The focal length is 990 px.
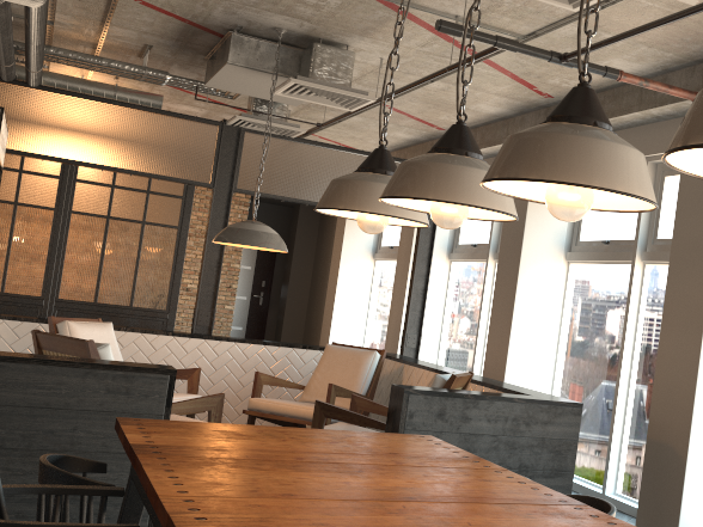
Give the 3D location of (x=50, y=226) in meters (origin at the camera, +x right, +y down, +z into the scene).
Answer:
(-2.69, -0.34, 10.33)

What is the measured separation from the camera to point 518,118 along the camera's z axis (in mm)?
8879

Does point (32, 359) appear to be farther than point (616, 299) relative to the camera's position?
No

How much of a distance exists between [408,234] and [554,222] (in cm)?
299

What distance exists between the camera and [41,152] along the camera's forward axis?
9.29 metres

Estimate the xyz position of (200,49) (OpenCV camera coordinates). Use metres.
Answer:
(-1.14, -1.70, 8.52)

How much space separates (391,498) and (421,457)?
80cm

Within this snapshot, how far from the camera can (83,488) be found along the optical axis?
2.87 metres

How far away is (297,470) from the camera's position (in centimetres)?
297

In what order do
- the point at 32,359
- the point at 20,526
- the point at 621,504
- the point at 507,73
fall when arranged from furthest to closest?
the point at 507,73 > the point at 621,504 > the point at 32,359 > the point at 20,526

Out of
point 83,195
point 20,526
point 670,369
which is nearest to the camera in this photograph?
point 20,526

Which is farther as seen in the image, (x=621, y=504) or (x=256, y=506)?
(x=621, y=504)

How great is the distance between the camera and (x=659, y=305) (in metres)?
7.01

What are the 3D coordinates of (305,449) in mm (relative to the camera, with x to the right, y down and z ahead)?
(-135, 607, 3363)

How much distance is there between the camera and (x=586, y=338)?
7995mm

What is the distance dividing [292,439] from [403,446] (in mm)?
390

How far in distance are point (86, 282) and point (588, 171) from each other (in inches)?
357

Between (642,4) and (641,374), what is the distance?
296cm

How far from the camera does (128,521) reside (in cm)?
345

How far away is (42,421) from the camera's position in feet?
17.2

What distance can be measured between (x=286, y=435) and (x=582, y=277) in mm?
5041

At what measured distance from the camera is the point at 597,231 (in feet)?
26.6

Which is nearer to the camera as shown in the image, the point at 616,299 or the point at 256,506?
the point at 256,506
